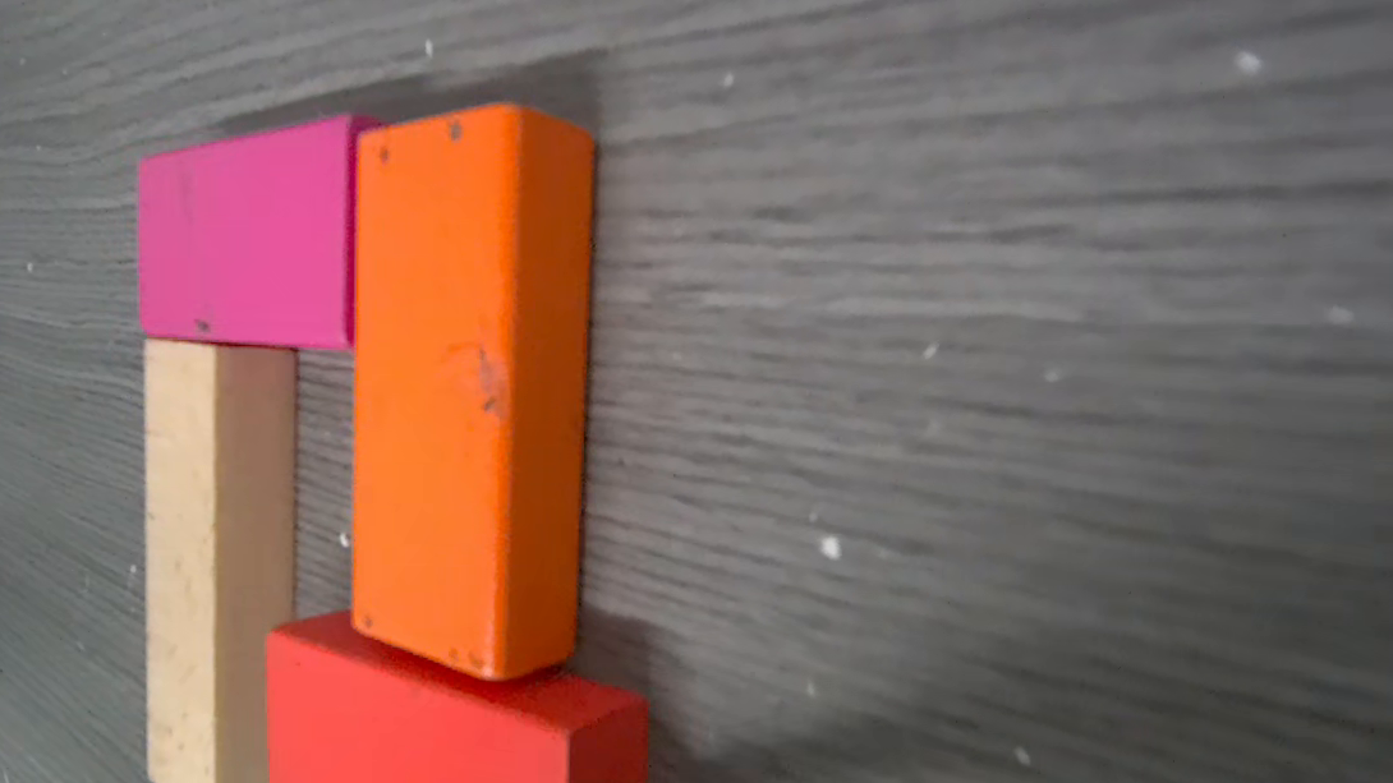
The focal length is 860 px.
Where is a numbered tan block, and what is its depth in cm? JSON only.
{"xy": [214, 391], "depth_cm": 13.4}
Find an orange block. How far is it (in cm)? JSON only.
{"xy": [469, 183], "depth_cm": 9.6}
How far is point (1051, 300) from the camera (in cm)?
7.3
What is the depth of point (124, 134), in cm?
17.8
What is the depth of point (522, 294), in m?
0.10
